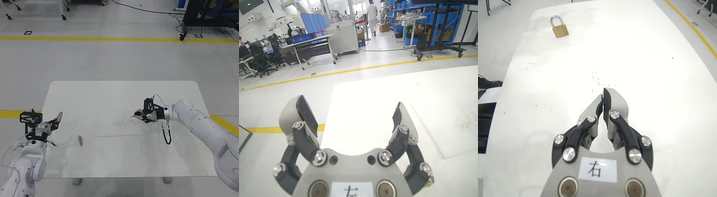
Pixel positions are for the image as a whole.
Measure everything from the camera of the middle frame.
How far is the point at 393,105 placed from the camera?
1.122ft

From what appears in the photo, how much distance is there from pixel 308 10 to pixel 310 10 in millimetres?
63

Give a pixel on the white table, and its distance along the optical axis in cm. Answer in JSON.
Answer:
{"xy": [379, 97], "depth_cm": 38.8}

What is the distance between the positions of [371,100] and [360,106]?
54 millimetres

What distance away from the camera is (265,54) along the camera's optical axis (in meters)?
2.998

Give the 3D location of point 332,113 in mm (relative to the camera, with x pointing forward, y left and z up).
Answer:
(368, 92, -60)

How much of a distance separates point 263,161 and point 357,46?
3261 millimetres

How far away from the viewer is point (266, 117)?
148.5cm

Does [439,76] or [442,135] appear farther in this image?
[439,76]

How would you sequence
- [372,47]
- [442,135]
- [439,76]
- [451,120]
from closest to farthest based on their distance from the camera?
[442,135]
[451,120]
[439,76]
[372,47]

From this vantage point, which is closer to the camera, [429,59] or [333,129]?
[333,129]

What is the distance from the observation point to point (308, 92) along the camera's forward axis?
69.50 inches

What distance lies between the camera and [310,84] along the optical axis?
1994 millimetres

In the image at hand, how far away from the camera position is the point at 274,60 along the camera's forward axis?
10.997ft

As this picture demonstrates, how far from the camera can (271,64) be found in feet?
11.643

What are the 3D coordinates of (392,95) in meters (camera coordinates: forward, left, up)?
(0.380, -0.157, 0.012)

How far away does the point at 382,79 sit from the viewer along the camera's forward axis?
0.469 metres

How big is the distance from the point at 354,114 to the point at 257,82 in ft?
13.412
